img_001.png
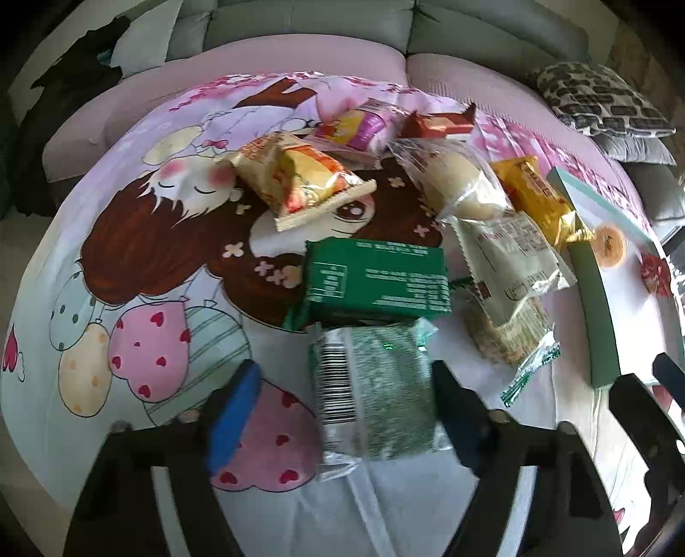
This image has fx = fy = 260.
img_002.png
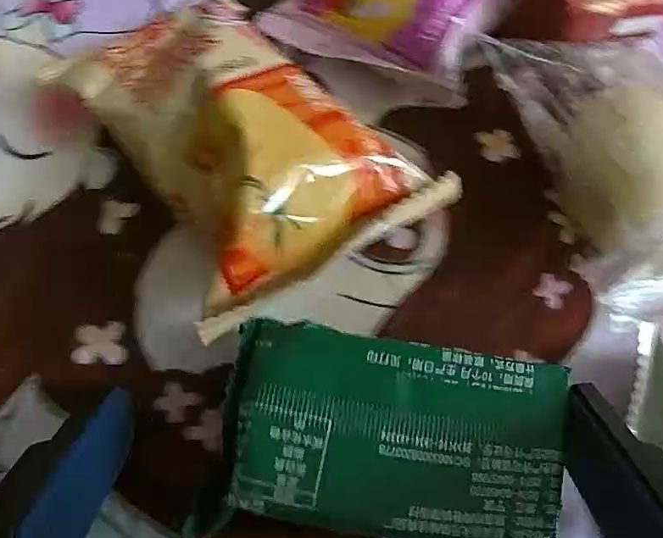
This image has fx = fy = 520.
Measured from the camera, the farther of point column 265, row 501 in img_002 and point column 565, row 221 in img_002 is point column 565, row 221 in img_002.
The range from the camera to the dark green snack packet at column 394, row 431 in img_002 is 98 mm.
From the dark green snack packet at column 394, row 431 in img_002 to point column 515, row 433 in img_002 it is 26 mm.
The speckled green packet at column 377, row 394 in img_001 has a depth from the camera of 97 mm.
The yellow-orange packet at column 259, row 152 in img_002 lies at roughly 101 mm from the camera.
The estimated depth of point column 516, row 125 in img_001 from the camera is 283 mm.
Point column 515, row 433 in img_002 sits 100 mm from the camera.
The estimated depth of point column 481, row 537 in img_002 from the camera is 91 mm.
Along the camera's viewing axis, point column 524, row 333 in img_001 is 120 mm out.
